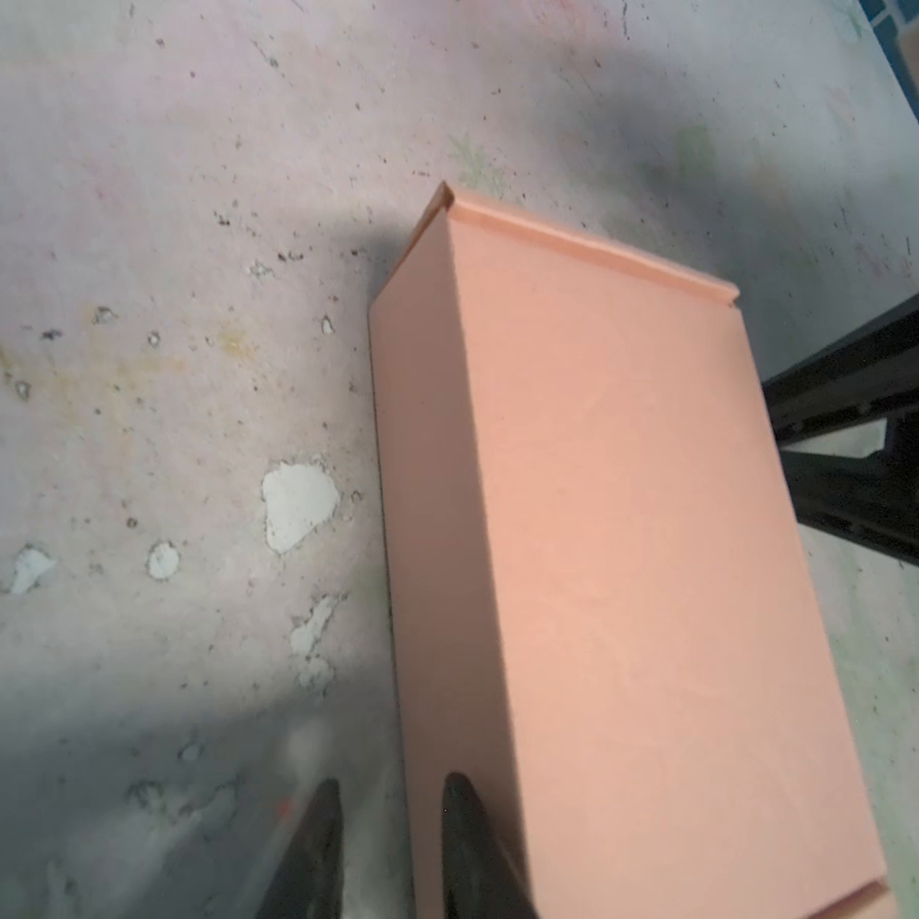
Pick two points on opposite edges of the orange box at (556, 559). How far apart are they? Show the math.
True span ≈ 10.8 cm
Edges: (390, 574), (798, 539)
Span in the image = sqrt((798 - 390)^2 + (574 - 539)^2) = 409 px
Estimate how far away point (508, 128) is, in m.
0.195
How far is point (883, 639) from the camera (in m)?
0.227
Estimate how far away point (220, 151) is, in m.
0.139
